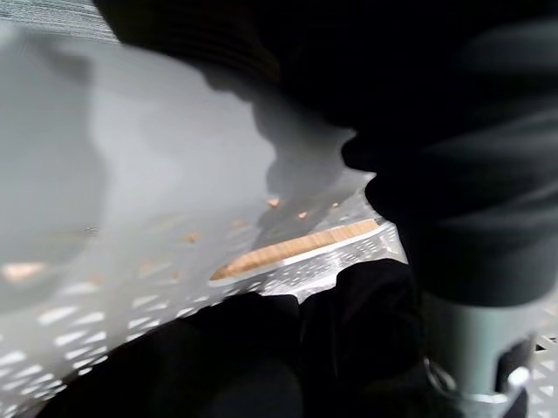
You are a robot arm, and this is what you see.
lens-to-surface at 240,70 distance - 62 millimetres.
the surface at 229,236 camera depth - 83 millimetres.
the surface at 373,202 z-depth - 67 millimetres.
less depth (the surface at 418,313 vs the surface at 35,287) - The surface at 35,287.
